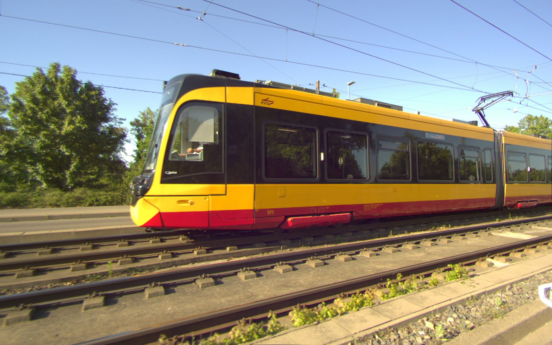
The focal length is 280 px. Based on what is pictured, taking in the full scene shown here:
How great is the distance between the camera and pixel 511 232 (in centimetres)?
780

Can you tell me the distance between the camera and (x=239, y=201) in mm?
5868

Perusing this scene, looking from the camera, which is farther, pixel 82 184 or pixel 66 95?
pixel 82 184

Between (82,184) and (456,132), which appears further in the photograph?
(82,184)

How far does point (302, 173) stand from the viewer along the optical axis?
676cm

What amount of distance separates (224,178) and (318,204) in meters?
2.40

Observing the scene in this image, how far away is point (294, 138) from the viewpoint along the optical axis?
9.35 metres

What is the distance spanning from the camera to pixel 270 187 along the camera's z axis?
242 inches

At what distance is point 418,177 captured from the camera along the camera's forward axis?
28.8ft

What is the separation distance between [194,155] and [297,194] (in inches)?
95.3

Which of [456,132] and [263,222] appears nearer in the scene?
[263,222]

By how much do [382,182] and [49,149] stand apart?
588 inches

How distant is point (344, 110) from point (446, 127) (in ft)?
15.3

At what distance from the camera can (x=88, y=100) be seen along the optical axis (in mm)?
14008

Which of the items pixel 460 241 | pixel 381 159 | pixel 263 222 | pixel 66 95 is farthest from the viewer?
pixel 66 95

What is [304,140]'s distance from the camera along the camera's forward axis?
9.53 metres

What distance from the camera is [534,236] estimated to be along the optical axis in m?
6.63

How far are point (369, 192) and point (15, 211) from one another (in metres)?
12.7

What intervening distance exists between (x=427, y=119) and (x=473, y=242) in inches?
161

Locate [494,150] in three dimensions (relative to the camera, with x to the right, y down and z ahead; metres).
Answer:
(8.59, -0.93, 11.27)

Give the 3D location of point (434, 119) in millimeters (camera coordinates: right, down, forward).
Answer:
(5166, -1761, 9338)

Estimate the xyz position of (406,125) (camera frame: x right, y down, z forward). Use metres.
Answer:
(3.86, -1.43, 8.55)

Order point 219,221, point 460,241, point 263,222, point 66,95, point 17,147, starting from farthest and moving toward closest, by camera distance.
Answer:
point 66,95, point 17,147, point 460,241, point 263,222, point 219,221
